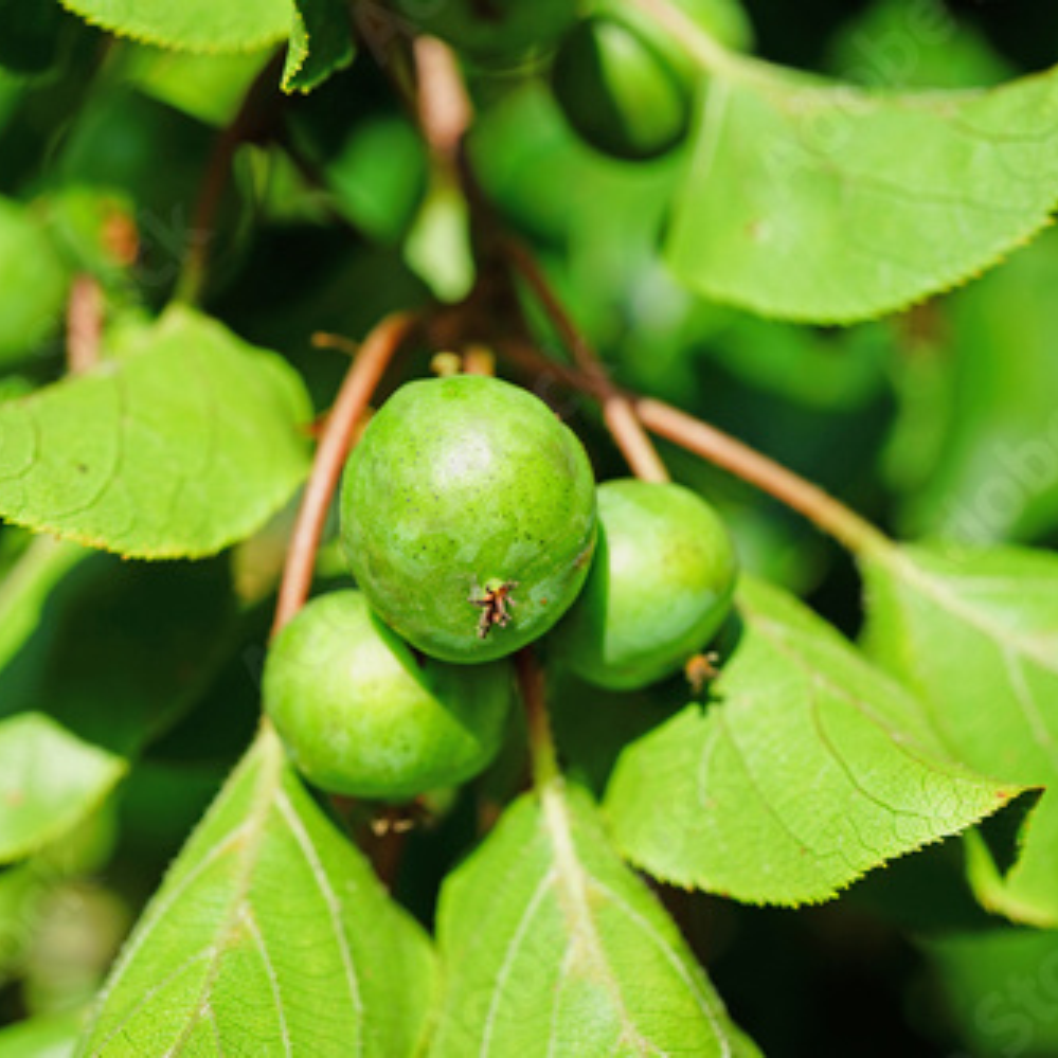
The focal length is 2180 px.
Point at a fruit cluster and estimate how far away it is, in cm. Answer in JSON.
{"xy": [481, 589], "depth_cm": 20.3}
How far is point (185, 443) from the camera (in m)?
0.23
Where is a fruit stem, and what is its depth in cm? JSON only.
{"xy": [335, 459], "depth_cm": 23.1}
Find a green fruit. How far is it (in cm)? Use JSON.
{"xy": [468, 516], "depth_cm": 20.2}
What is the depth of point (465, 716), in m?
0.22
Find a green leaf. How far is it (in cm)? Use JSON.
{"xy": [14, 725], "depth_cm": 25.3}
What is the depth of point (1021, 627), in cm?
25.7
